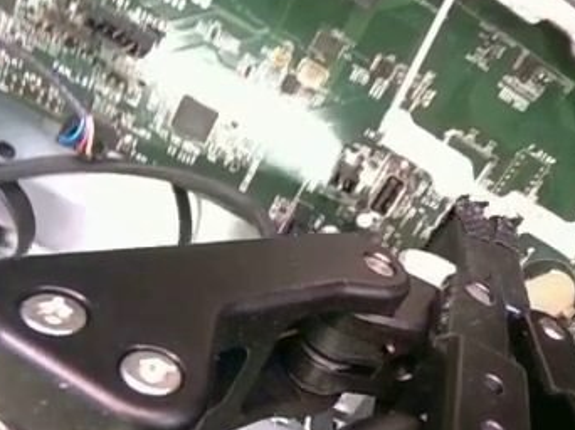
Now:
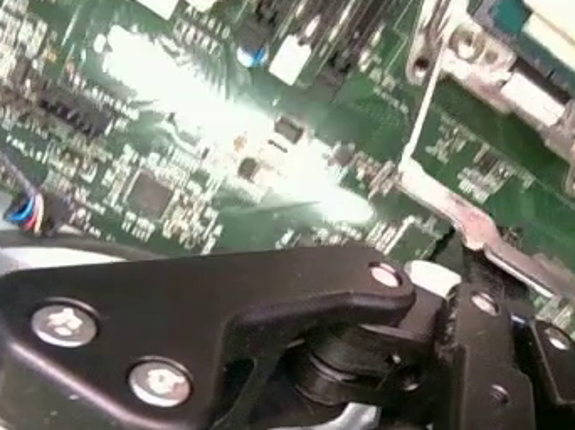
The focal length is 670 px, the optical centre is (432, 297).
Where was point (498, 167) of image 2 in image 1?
[538, 73]
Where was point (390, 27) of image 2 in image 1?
out of view
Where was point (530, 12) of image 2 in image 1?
out of view
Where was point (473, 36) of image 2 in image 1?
out of view
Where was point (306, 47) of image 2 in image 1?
out of view
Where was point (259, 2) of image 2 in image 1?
out of view
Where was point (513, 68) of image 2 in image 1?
out of view
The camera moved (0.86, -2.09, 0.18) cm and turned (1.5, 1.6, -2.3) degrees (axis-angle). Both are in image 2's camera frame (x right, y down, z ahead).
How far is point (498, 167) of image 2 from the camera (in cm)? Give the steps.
Same point in image 1: (538, 73)
Lens distortion: small
Corrected for the turn = (538, 73) rotated by (-1.5, -1.6, 2.3) degrees = (527, 97)
Shift in y = 97 - 167 = -70 px
Pixels from centre = 97 - 297 = -200 px
Depth = (focal length * move down - pixels from centre * move ahead) / shift = (670 * (-2.09) - (-200) * 0.18) / (-70) = (-1400.3 - (-36)) / (-70) = -1364.3 / (-70) = 19.5 cm
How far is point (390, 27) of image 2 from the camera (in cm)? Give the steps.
Same point in image 1: out of view, so can't triangulate
Estimated depth ~ 17.1 cm
